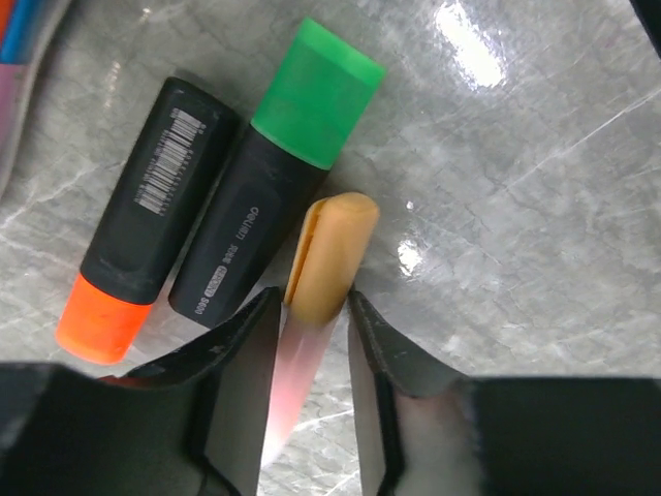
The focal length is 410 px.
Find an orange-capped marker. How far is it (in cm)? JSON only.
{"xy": [140, 248], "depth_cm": 13.0}
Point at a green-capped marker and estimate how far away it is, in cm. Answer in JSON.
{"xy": [280, 177], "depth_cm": 11.8}
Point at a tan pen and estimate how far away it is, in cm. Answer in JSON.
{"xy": [332, 244], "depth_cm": 12.4}
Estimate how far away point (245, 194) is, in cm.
12.1
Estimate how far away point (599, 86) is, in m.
0.119
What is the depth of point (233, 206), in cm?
12.3
